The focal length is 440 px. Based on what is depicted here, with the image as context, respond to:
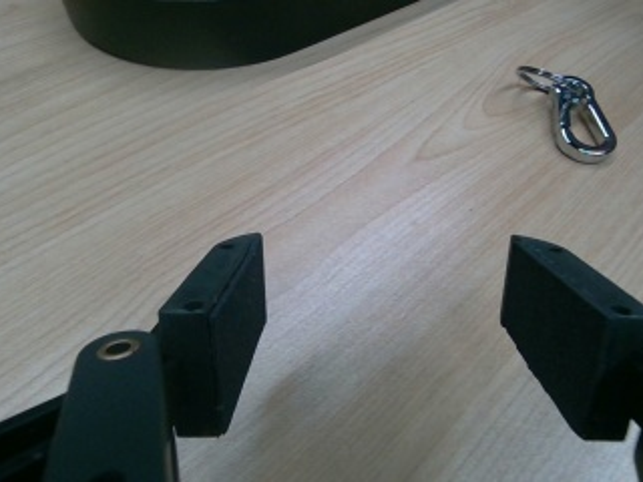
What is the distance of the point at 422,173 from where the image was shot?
167 mm

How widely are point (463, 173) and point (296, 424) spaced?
11.0cm

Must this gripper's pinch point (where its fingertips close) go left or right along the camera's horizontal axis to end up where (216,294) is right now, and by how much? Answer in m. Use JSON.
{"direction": "left", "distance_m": 0.033}

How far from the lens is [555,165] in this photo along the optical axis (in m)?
0.17

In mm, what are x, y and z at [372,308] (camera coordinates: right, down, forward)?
(16, 20, 131)

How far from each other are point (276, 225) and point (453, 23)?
17.2 cm

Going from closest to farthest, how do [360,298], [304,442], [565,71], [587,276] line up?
[587,276]
[304,442]
[360,298]
[565,71]

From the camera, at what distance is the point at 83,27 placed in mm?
212

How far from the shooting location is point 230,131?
7.09 inches

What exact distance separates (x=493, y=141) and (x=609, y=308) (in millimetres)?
127

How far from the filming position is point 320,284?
0.14 meters

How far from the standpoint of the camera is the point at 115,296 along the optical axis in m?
0.13

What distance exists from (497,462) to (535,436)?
13mm

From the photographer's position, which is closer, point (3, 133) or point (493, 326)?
point (493, 326)

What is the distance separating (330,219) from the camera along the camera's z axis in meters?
0.15

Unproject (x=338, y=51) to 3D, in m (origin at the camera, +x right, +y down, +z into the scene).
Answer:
(0.009, -0.096, 0.219)

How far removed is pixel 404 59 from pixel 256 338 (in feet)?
0.58

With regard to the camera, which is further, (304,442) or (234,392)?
(304,442)

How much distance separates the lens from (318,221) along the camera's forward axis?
152 millimetres

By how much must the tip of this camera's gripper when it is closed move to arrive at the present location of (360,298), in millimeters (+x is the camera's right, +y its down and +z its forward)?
(-4, 11, 22)

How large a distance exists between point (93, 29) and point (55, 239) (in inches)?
4.63

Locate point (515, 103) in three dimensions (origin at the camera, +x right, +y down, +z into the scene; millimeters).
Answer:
(89, -63, 195)

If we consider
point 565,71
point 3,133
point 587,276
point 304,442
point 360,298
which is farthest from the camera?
point 565,71

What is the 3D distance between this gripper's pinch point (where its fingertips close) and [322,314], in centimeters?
2.9

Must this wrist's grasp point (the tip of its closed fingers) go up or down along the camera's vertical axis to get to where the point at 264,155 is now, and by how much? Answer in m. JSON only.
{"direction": "up", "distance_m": 0.040}

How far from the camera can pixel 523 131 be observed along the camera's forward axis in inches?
7.19

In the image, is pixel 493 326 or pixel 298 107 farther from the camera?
pixel 298 107
